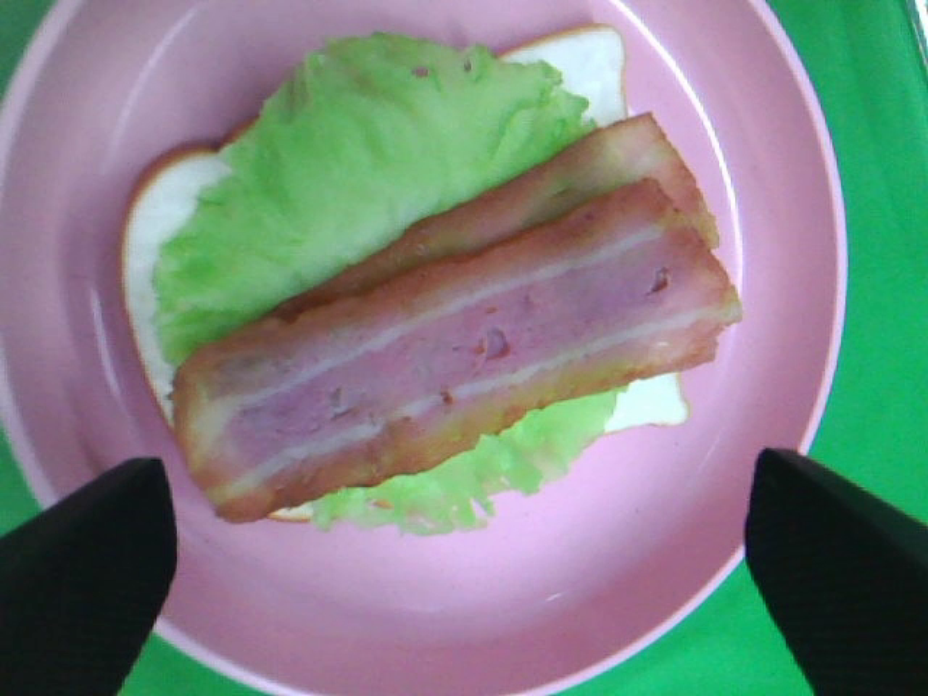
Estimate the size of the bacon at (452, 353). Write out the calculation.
Physical size ≈ 13.2 cm
Edge pixels: (185, 452), (714, 258)
Size in the image = √((714 - 185)² + (452 - 258)²) = 563 px
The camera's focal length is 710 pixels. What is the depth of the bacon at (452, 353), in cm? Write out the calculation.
Distance from the camera = focal length · physical size / size in the image = 710 · 13.2 / 563 = 16.6 cm
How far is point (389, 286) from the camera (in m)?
0.162
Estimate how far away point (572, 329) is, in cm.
17.4
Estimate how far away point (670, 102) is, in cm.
19.7
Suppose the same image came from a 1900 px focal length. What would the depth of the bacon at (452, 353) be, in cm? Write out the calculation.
Distance from the camera = focal length · physical size / size in the image = 1900 · 13.2 / 563 = 44.5 cm
